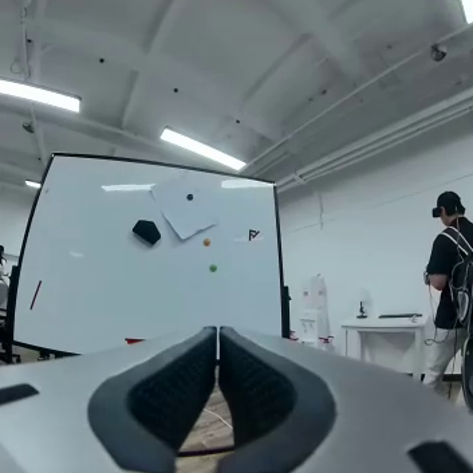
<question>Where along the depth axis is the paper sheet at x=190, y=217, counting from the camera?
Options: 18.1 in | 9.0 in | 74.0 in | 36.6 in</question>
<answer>36.6 in</answer>
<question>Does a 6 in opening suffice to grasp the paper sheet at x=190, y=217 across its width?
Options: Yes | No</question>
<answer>No</answer>
